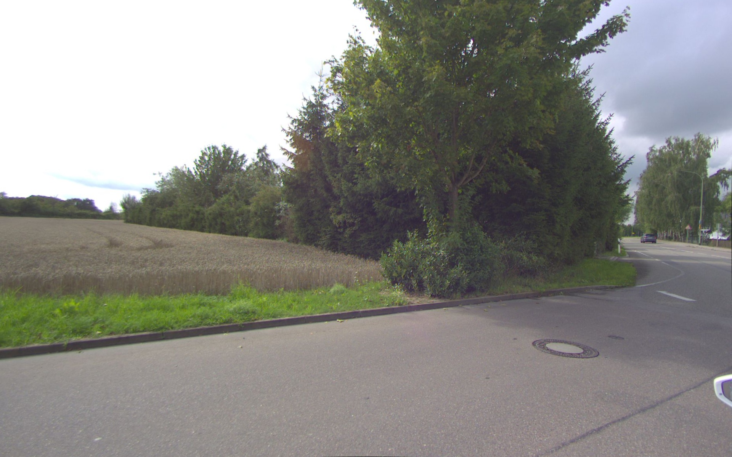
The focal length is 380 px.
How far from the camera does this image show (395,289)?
7.26 meters

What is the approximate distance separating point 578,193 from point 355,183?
837cm

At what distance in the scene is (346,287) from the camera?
334 inches

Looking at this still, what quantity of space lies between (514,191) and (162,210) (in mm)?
42696

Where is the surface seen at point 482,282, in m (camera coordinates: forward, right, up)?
(8.78, 2.65, -1.15)

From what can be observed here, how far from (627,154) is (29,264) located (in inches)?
731

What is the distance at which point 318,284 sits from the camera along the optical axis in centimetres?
840

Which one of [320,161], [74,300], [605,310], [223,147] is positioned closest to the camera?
[74,300]

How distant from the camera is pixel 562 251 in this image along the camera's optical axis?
12762mm

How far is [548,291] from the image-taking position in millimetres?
9261

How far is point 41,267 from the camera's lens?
662 cm

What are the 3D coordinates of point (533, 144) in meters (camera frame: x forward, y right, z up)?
(9.52, 4.17, 2.13)

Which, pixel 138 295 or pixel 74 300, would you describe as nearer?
pixel 74 300

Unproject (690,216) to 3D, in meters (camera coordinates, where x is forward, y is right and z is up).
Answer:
(63.89, 54.73, 2.44)

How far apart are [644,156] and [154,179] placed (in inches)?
3350

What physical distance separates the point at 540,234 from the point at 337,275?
20.8 ft

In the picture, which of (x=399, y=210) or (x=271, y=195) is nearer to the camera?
(x=399, y=210)

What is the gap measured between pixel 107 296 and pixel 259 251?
7.03m

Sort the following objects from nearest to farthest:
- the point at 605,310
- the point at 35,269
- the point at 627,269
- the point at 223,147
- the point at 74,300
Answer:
the point at 74,300, the point at 35,269, the point at 605,310, the point at 627,269, the point at 223,147

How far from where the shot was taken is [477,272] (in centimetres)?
847

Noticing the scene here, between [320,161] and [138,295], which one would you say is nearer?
[138,295]

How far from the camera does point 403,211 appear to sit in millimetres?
14675

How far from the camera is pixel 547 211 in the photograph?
11039 millimetres
